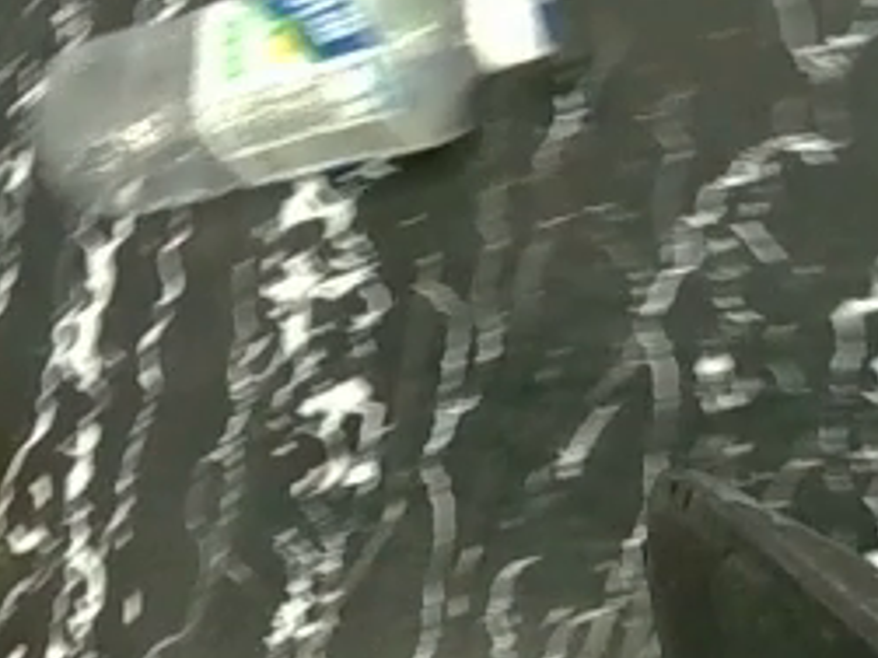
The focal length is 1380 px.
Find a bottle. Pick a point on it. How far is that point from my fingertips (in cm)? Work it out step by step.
Where the fingertips would meet: pixel (252, 508), depth ≈ 14.9 cm
Bottle: pixel (337, 68), depth ≈ 48.0 cm
Forward = object depth − fingertip depth = 48.0 − 14.9 = 33.1 cm
Right of the fingertips ≈ 2.6 cm
Down from the fingertips ≈ -11.1 cm
Total distance = √(forward² + right² + down²) = √(33.1² + 2.6² + (-11.1)²) = 35.0 cm
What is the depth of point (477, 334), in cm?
49.8
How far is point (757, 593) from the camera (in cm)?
11.6
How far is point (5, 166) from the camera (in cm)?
63.6
